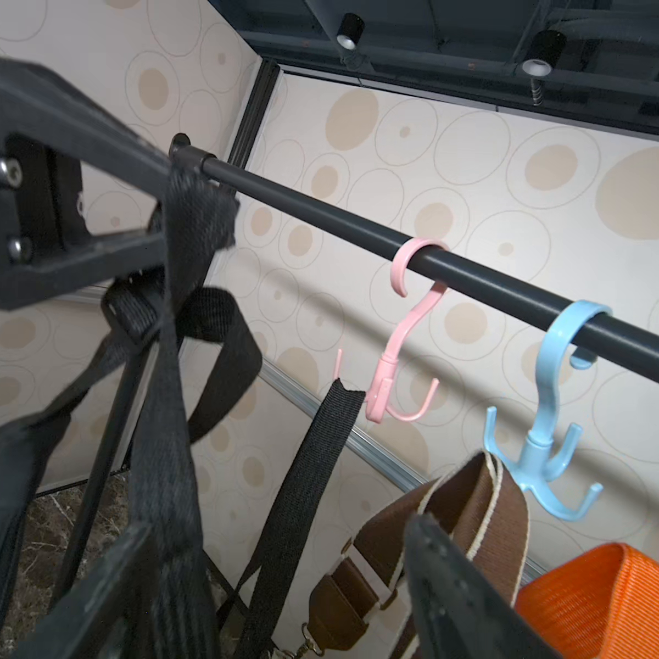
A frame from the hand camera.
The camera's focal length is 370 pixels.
The alignment correction needed for the orange strap in the end effector's frame is 15 cm to the right and 10 cm down.
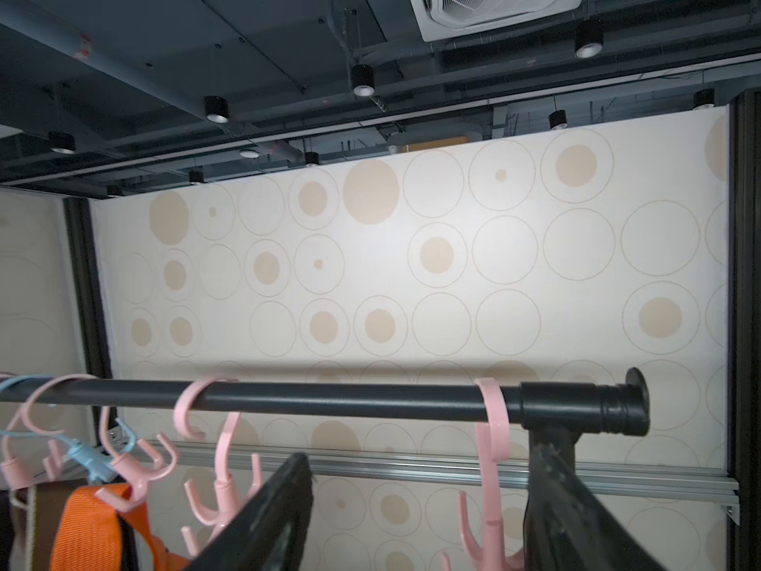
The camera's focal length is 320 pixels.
The alignment correction needed for the orange strap at 87,544 in the end effector's frame is 26 cm to the left and 19 cm down.
